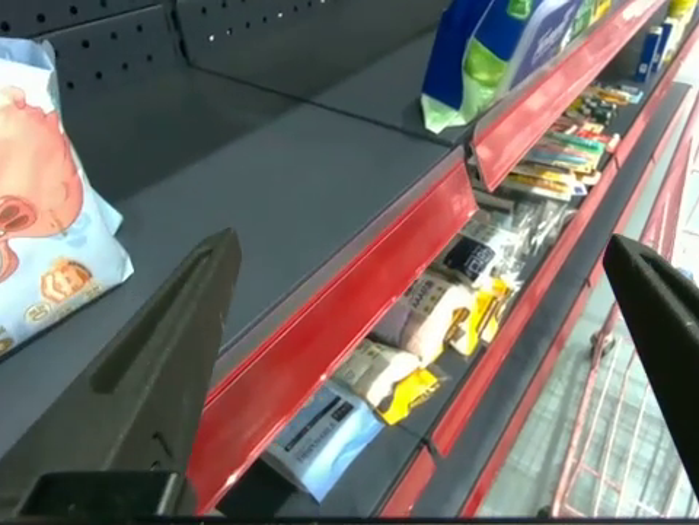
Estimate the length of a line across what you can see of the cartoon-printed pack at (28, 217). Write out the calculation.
Real span ≈ 12.8 cm
Endpoints: (28, 41), (28, 337)
Span in the image = 337 - 41 = 296 px
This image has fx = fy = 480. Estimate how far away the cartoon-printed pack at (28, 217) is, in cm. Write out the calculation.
Distance = focal length * real span / span in the image = 480 * 12.8 / 296 = 20.8 cm
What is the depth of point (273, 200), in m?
0.289
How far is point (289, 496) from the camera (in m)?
0.558
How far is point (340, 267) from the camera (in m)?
0.250
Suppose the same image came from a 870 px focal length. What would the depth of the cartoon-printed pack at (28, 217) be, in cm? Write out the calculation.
Distance = focal length * real span / span in the image = 870 * 12.8 / 296 = 37.6 cm
